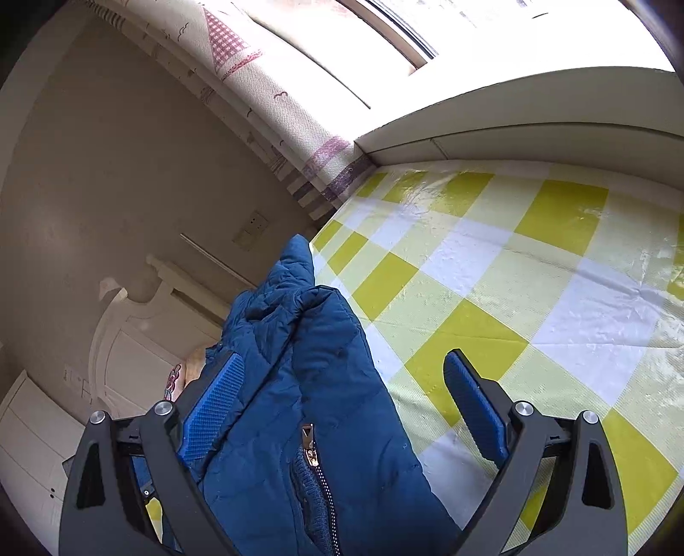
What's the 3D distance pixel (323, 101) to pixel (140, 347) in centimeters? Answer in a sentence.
The estimated distance from pixel (140, 347) to pixel (323, 101) is 146 centimeters.

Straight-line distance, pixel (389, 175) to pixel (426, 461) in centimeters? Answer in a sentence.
The distance from pixel (389, 175) to pixel (426, 461) is 38 centimeters.

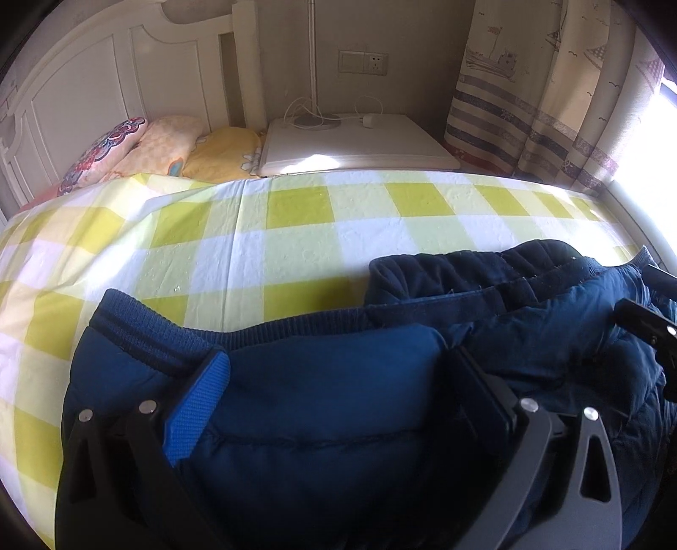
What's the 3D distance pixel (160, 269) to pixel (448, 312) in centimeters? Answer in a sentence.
The estimated distance from pixel (448, 312) to pixel (160, 269) is 21 centimeters.

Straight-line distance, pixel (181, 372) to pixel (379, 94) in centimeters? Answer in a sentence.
The distance from pixel (181, 372) to pixel (379, 94) is 99 centimeters.

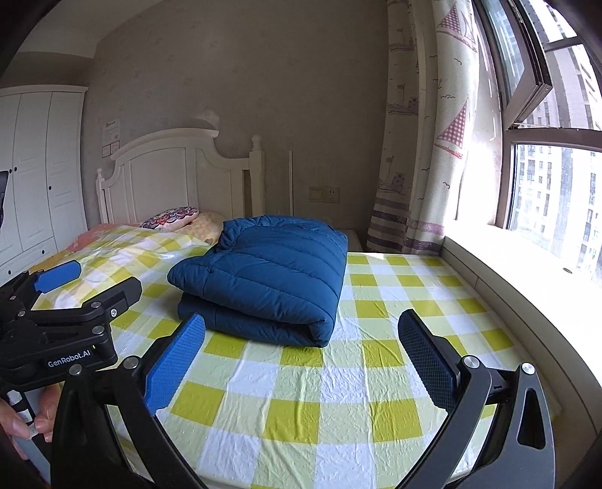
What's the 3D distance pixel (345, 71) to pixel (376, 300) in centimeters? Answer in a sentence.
The estimated distance from pixel (376, 300) to pixel (345, 71) is 126 centimeters.

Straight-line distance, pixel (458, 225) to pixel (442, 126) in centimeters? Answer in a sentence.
The distance from pixel (458, 225) to pixel (442, 126) is 39 centimeters.

